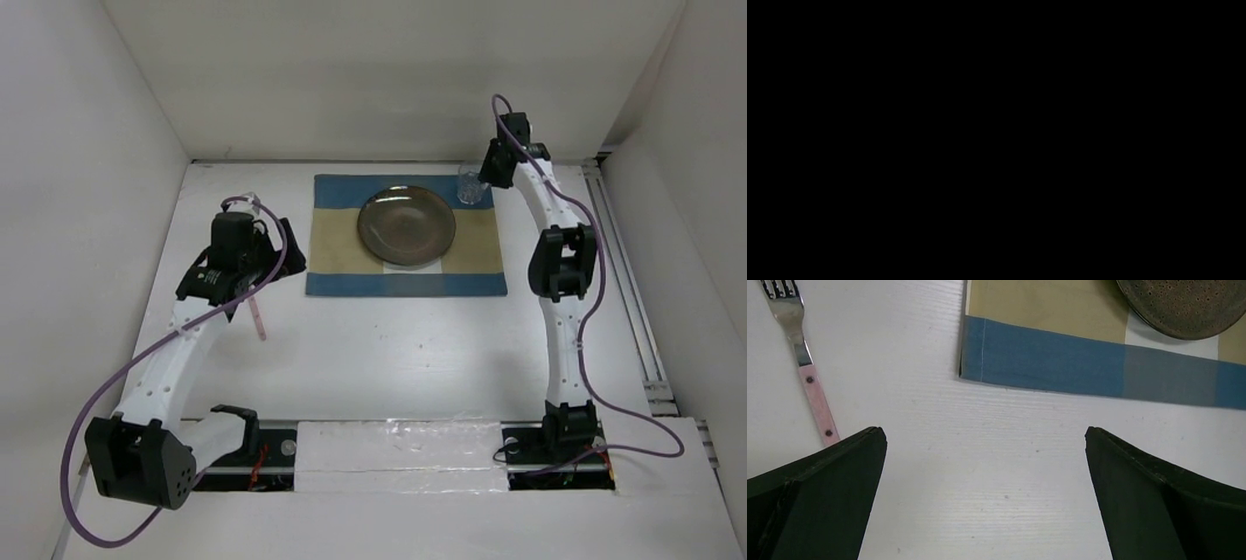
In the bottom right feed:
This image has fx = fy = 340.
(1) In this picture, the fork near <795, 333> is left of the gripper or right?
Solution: Left
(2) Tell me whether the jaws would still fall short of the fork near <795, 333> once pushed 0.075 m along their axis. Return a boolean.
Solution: True
